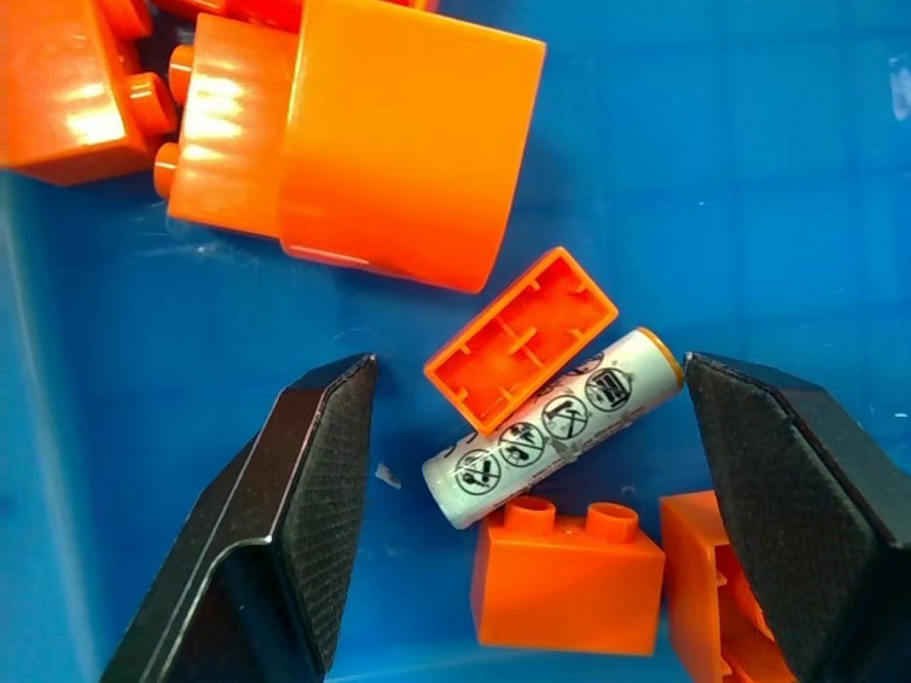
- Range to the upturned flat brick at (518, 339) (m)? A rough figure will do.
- 0.10 meters
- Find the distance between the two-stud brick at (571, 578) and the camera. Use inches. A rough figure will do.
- 4 inches
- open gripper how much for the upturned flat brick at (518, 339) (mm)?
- 16 millimeters
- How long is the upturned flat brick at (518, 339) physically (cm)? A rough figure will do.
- 3 centimeters
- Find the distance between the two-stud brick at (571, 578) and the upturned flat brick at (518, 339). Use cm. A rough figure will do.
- 4 centimeters
